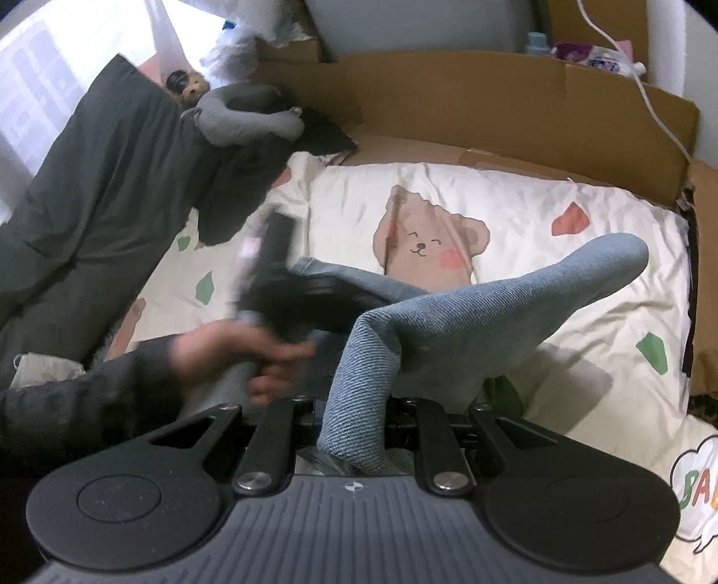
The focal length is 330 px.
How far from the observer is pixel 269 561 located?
3.8 centimetres

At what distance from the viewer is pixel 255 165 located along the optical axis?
0.625 m

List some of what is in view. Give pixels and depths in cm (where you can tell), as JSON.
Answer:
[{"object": "sheet", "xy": [598, 329], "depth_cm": 32.6}, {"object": "jeans", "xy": [471, 324]}]

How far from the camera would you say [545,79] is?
1.253 feet

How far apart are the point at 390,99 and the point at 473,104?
204mm

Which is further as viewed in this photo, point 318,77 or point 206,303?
point 318,77

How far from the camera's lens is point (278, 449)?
0.068m

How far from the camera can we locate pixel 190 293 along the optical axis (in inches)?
23.49

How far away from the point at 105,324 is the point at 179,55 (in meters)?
0.736

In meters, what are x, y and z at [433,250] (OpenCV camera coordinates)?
(0.110, -0.083, 0.473)

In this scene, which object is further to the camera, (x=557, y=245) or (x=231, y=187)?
(x=231, y=187)

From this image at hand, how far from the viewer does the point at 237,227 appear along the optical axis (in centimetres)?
64.8

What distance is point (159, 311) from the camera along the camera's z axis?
2.002 ft

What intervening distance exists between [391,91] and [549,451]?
29.68 inches

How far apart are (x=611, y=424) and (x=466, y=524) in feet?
1.147

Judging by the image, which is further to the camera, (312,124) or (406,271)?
(312,124)

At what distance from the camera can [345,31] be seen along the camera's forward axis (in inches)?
22.04

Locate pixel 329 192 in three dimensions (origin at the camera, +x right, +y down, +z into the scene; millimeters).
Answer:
(-54, -221, 618)
